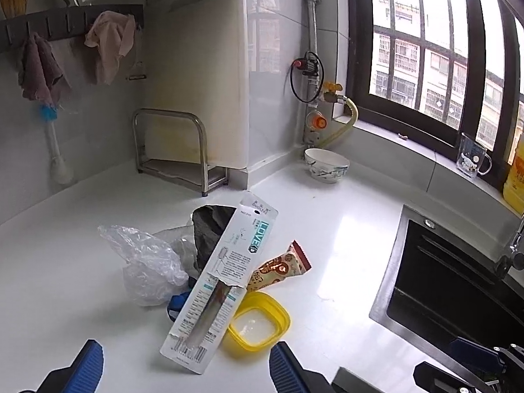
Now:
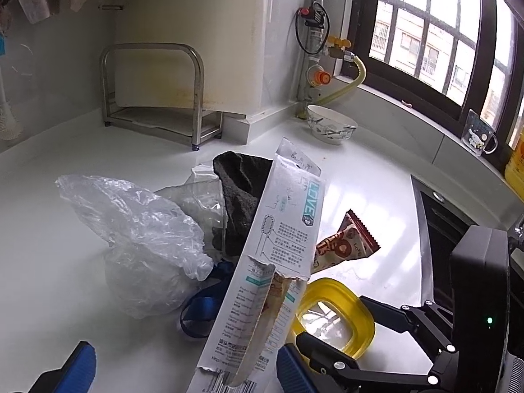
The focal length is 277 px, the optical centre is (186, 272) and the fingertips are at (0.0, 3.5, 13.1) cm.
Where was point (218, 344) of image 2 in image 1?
[182, 321]
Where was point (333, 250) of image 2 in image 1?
[274, 270]
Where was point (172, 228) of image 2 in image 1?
[159, 254]
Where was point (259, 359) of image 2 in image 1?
[208, 334]
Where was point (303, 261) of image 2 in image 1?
[244, 276]
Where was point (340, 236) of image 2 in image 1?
[278, 260]
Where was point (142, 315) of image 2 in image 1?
[145, 304]
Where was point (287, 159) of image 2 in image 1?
[248, 207]
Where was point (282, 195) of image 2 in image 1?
[236, 233]
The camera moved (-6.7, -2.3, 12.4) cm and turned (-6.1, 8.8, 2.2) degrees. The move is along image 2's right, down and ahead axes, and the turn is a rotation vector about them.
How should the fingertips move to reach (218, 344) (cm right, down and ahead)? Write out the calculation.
Same point in image 1: (182, 321)
Lens distortion: small
Without the rotation = (182, 321) rotated by (6.1, -8.8, -2.2) degrees = (141, 292)
Parallax in x = 141 - 218 = -77 px
Pixels from centre = 141 - 186 = -45 px
Depth = (focal length * move right - pixels from centre * move ahead) / parallax = (277 * (-6.7) - (-45) * 12.4) / (-77) = (-1855.9 - (-558)) / (-77) = -1297.9 / (-77) = 16.9 cm
Right of the camera = (x - centre x) * depth / focal length = (218 - 186) * 16.9 / 277 = 2.0 cm
Down from the camera = (y - centre y) * depth / focal length = (344 - 272) * 16.9 / 277 = 4.4 cm
Offset = (right, down, depth) - fingertips = (2.0, 4.4, 16.9) - (0.0, 3.5, 13.1) = (2.0, 0.9, 3.8) cm
Would closing now pinch that exact spot? no
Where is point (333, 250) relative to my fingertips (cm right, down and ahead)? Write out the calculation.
Same point in image 1: (274, 270)
Lens distortion: too large to triangulate
Depth: about 20.7 cm
Right of the camera: about 12.2 cm
Down from the camera: about -1.8 cm
Offset = (right, down, depth) - fingertips = (12.2, -1.8, 20.7) - (0.0, 3.5, 13.1) = (12.2, -5.3, 7.6) cm
Would closing now pinch that exact spot? no
